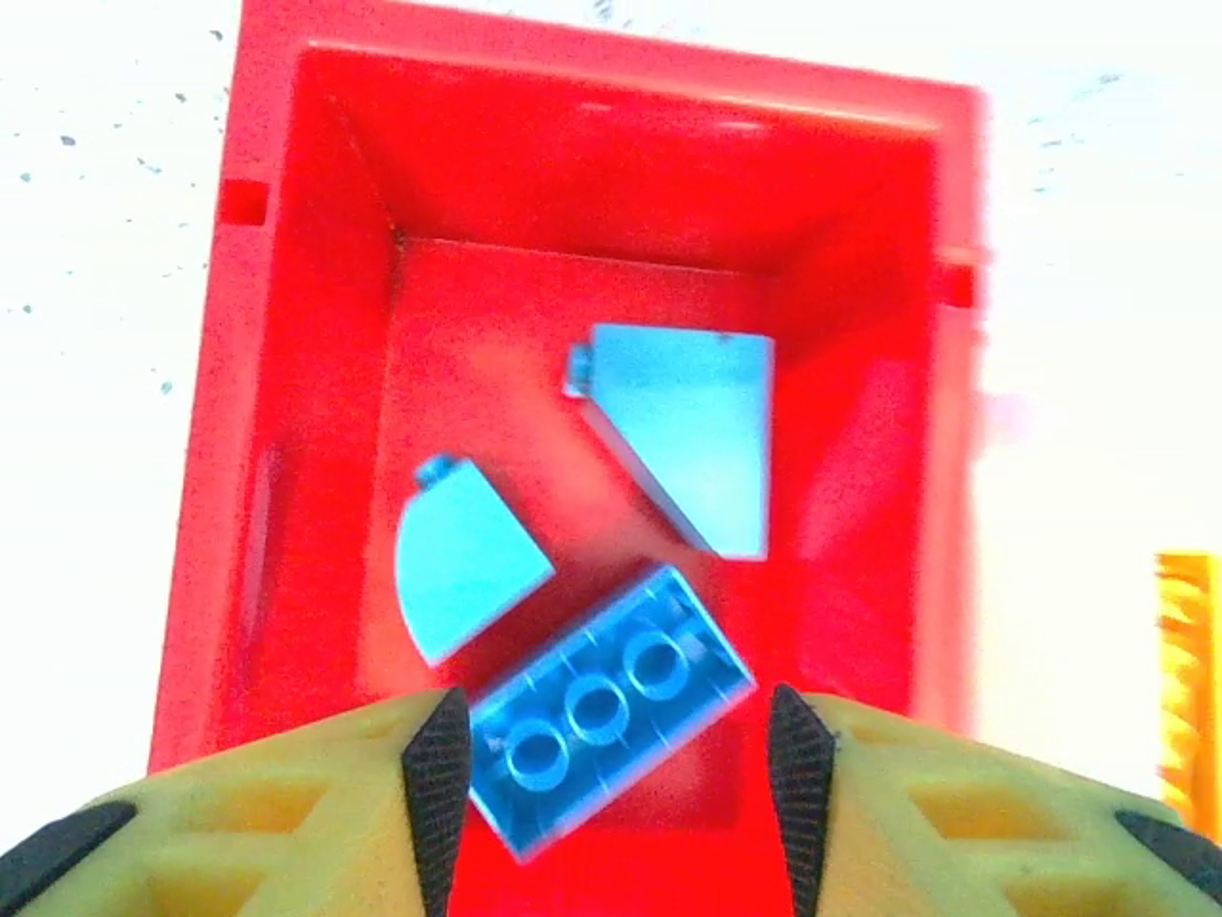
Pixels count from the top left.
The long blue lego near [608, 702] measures 3.3 centimeters across.
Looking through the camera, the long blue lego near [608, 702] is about 16.2 centimeters away.
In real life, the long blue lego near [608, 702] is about 6.2 centimeters long.
